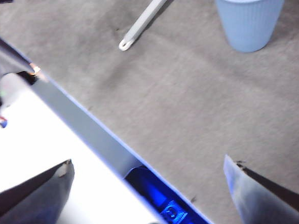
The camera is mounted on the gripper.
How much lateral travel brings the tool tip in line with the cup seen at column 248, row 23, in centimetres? I'd say 10.9 cm right.
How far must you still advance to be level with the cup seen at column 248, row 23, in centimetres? Roughly 16.1 cm ahead of the tips.
